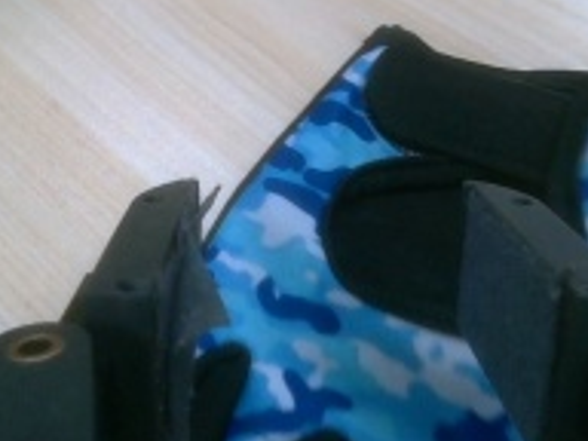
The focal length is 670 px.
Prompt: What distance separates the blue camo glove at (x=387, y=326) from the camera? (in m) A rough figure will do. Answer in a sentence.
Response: That's 0.13 m.

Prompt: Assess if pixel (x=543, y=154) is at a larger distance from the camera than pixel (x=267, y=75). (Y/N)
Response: N

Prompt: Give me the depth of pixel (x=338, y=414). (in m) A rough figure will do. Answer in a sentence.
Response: I'd estimate 0.12 m.

